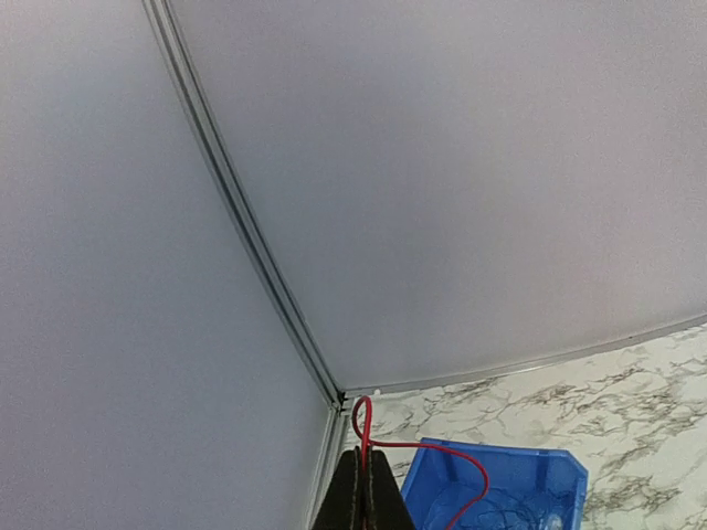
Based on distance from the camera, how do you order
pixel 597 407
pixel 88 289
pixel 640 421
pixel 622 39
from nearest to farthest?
pixel 88 289
pixel 622 39
pixel 640 421
pixel 597 407

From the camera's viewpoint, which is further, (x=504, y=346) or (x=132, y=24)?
(x=504, y=346)

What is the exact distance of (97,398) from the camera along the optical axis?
29.4 centimetres

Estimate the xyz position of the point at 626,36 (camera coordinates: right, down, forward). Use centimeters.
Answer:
(38.0, -33.6, 36.4)

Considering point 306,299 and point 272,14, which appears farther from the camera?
point 306,299

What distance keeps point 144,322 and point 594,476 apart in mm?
649

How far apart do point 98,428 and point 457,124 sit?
1.871ft

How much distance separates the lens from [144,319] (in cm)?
38.1

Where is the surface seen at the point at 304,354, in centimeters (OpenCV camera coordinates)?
(-11.2, 16.4, 72.6)

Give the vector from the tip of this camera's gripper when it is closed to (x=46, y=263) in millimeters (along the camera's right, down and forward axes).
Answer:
(-301, -62, 177)

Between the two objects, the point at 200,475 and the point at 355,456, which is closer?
the point at 355,456

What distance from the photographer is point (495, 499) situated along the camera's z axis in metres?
0.457

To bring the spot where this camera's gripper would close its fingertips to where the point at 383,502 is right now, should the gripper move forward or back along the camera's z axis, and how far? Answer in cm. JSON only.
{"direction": "back", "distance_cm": 2.7}

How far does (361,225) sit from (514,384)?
0.405m

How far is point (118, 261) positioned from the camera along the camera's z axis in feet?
1.185

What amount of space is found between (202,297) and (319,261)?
213 millimetres

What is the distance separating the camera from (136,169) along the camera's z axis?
40.7cm

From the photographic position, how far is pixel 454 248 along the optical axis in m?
0.583

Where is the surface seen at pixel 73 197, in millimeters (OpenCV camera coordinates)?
(-304, -80, 310)

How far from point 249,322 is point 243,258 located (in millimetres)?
110

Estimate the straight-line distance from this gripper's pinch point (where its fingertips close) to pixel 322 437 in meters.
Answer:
0.692

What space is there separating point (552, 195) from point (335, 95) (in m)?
0.356

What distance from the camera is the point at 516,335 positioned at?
2.142ft

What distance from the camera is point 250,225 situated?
606 millimetres

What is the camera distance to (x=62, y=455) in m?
0.234

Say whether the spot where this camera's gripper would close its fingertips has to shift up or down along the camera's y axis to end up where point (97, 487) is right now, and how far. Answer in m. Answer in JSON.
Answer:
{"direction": "down", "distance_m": 0.154}

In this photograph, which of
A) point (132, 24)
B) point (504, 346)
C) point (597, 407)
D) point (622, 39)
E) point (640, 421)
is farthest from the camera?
point (504, 346)
